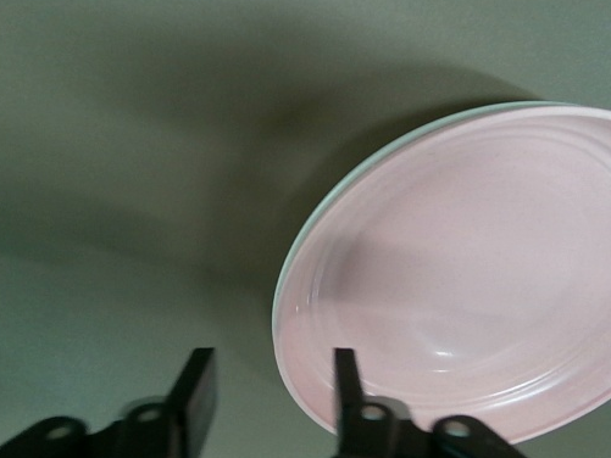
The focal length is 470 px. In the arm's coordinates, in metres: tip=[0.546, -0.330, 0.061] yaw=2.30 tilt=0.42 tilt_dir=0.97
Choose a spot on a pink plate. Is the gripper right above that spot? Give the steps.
Pink plate: at (498, 263)
Where the gripper would land: (265, 266)
Error right in the image ≈ 0.109 m
Error up in the image ≈ -0.002 m
Image right, in the arm's axes = (cos(yaw), sin(yaw)) = (cos(2.30), sin(2.30)) = (-0.666, 0.746)
Image up, in the arm's axes = (-sin(yaw), cos(yaw)) = (-0.746, -0.666)
Move = error right × image right + error up × image up = 0.109 × (-0.666, 0.746) + (-0.002) × (-0.746, -0.666) = (-0.071, 0.083) m
Goal = tip + move = (0.546, -0.330) + (-0.071, 0.083) = (0.475, -0.247) m
Distance to move = √((-0.071)² + 0.083²) = 0.109 m
Lined up (within 0.02 m)? 0.109 ≥ 0.02, so no
